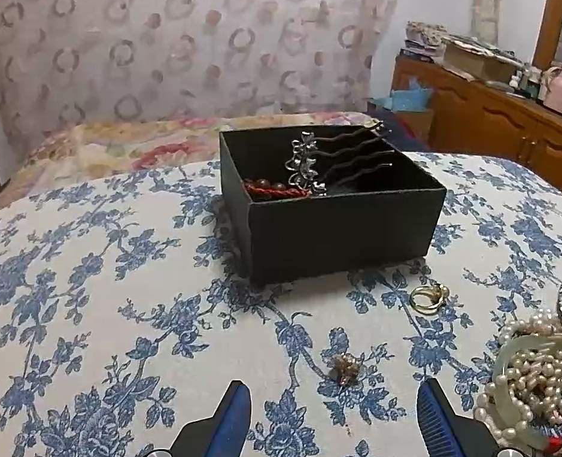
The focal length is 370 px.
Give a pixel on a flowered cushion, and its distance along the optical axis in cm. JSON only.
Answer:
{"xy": [157, 139], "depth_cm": 123.2}

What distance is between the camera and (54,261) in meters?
0.243

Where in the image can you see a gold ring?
(429, 298)

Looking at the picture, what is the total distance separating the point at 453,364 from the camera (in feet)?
0.571

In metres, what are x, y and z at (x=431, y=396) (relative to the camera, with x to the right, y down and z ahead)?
(0.045, 0.050, 0.096)

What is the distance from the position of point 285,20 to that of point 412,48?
0.802m

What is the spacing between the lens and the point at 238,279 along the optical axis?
0.230 m

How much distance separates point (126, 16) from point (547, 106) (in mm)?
2120

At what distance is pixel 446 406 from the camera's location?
0.088m

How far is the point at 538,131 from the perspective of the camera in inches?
47.90

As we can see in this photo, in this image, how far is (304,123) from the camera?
1.365 meters

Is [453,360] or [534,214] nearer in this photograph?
[453,360]

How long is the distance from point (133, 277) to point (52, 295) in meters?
0.061

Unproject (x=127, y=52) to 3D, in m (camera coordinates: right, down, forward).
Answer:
(-0.844, -0.969, 1.704)

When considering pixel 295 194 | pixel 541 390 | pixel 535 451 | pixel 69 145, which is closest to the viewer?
pixel 535 451

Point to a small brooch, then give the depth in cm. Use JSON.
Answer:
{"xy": [345, 367], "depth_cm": 16.6}

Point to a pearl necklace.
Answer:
(534, 373)

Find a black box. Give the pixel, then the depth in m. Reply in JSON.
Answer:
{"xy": [336, 223], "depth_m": 0.211}

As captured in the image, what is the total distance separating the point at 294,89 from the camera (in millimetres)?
2091

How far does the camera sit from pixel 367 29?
1936 mm

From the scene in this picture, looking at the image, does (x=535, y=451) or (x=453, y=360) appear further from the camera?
(x=453, y=360)

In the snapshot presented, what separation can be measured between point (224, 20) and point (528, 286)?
2011 mm

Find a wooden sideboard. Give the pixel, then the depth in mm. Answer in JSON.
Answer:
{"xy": [546, 139], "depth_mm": 1181}
